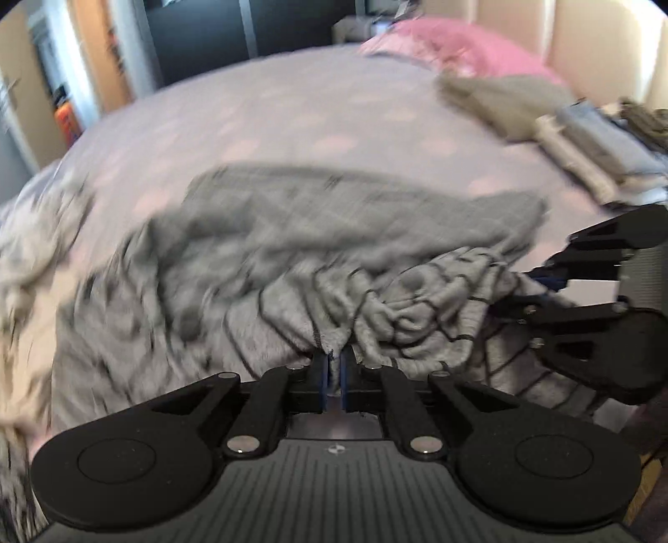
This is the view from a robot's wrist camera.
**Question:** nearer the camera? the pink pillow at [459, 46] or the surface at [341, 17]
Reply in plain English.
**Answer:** Looks like the pink pillow at [459, 46].

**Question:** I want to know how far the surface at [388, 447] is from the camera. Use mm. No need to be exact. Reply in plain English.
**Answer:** 65 mm or so.

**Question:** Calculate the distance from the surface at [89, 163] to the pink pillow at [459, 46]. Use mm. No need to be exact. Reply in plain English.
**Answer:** Approximately 1254 mm.

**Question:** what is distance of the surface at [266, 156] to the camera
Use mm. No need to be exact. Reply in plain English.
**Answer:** Estimated at 515 mm.

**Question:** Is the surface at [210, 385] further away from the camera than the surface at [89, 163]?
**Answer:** nope

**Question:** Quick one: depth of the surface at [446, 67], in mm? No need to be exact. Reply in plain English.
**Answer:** Roughly 832 mm from the viewpoint.

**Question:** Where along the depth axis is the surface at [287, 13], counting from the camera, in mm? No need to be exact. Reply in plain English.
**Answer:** It's about 1658 mm away.

